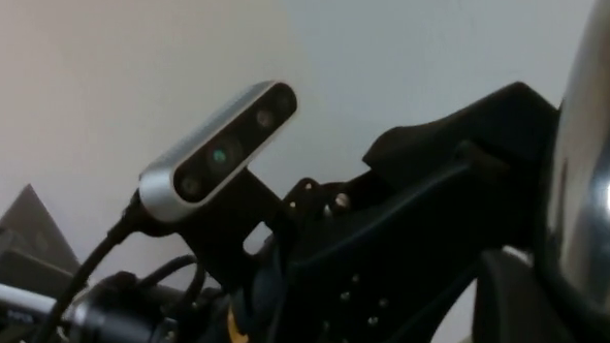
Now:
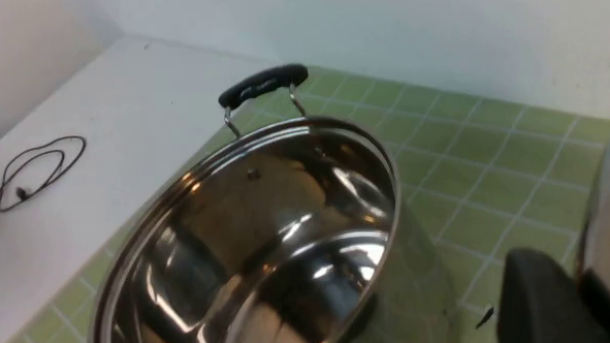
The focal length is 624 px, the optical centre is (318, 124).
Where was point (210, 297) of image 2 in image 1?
out of view
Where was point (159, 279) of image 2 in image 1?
out of view
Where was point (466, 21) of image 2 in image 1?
out of view
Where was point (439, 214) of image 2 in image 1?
out of view
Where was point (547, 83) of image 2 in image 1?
out of view
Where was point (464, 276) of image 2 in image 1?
out of view
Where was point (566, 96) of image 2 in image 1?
out of view
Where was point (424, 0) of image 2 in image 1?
out of view
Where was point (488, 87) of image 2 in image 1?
out of view
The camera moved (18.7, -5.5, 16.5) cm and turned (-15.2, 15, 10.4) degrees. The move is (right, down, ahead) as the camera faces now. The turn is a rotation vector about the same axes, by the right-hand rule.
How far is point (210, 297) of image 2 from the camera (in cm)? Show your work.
Match in image 1: out of view, so can't triangulate
Depth by eye ≈ 48.8 cm
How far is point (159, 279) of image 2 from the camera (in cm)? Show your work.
Match in image 1: out of view, so can't triangulate
Depth by eye ≈ 46.1 cm
